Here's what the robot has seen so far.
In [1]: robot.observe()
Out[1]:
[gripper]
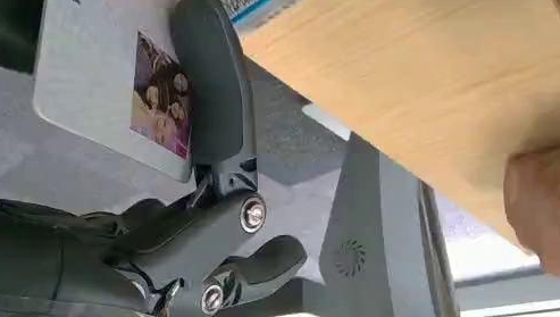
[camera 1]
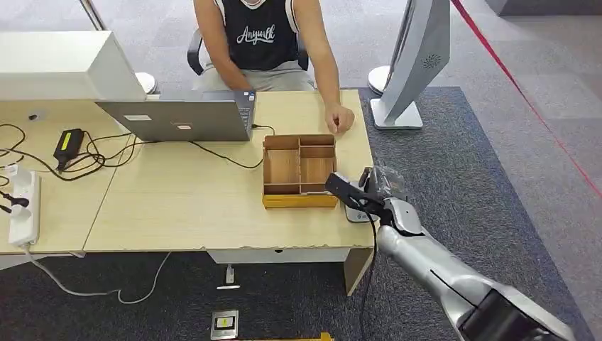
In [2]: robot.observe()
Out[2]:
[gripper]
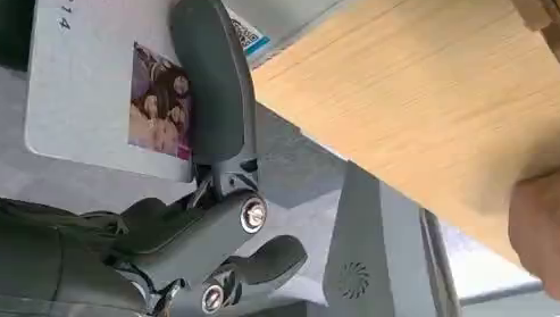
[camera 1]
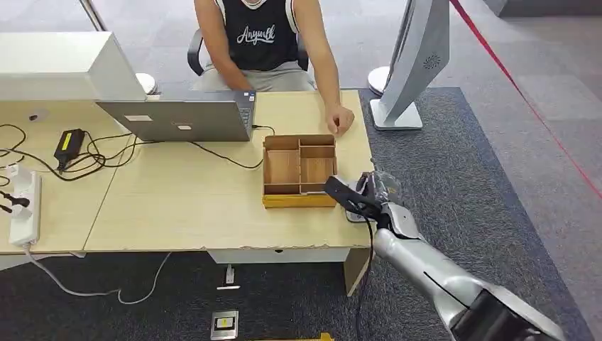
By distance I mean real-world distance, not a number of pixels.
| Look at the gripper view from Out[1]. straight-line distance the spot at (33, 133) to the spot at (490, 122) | 1.85m |
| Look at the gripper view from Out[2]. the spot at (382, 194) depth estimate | 1.35m |
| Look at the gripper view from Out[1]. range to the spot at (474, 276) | 3.38m |
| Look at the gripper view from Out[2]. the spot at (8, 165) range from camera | 1.81m |
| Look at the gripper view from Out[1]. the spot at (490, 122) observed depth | 0.31m |
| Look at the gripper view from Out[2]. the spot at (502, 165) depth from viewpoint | 0.33m |
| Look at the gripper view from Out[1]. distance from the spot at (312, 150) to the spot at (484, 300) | 2.20m |
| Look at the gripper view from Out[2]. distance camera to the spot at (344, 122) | 0.28m |
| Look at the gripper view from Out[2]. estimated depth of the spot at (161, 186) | 2.02m |
